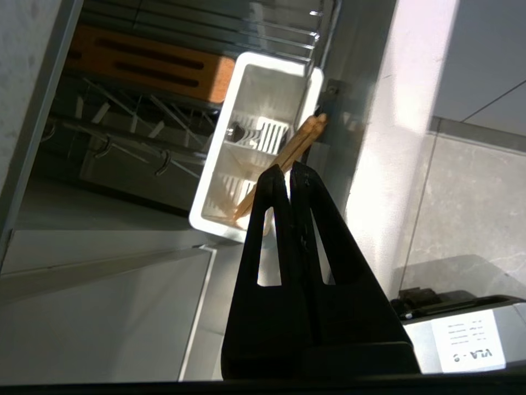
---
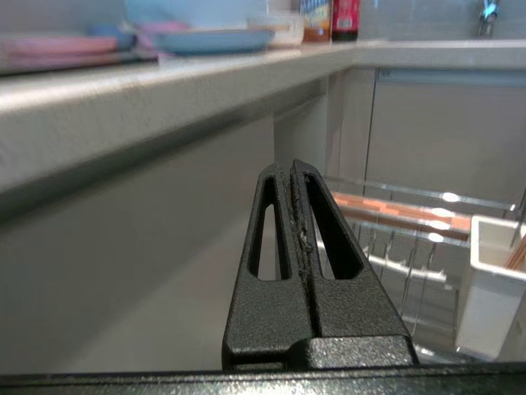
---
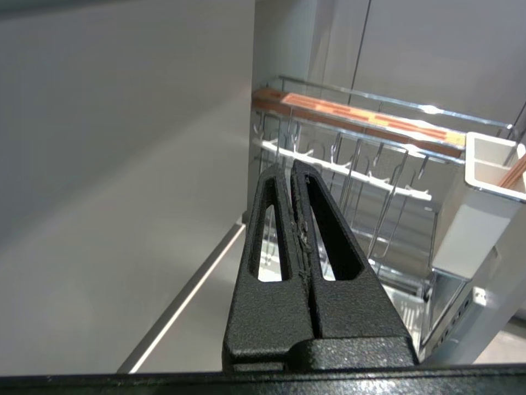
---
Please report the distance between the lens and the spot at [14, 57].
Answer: about 171 millimeters
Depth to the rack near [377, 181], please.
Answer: about 569 millimeters
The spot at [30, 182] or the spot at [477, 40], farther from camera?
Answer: the spot at [477, 40]
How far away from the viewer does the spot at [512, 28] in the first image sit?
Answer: about 455 millimeters
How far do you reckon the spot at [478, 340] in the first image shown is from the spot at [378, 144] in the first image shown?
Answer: about 630 millimeters
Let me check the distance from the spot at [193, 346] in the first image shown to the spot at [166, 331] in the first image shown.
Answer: about 125 millimeters
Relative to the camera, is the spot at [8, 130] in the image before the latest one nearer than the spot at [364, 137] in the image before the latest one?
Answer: yes
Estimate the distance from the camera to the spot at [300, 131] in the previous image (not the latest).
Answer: about 782 millimeters
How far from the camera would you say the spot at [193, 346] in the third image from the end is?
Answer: about 457 millimeters
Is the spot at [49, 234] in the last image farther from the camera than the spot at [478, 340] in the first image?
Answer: no
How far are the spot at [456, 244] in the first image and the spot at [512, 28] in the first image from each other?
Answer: about 528 millimeters
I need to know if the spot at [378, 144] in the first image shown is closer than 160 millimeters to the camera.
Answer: yes
